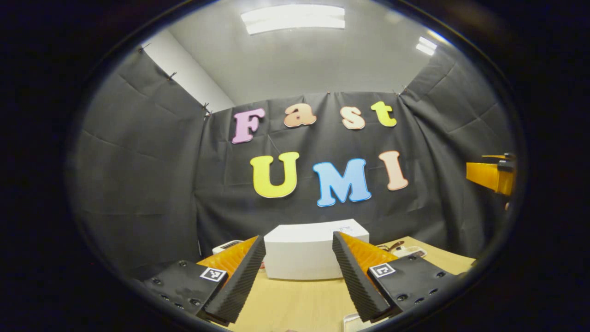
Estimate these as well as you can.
pixel (196,174) depth estimate:
40.7 in.
farther one between pixel (327,167) and pixel (291,112):
Pixel (291,112).
measured depth of pixel (216,148):
44.5 in.
pixel (306,248) camera range:
19.6 in.
deeper object, pixel (228,99) vs pixel (327,192):
Pixel (228,99).
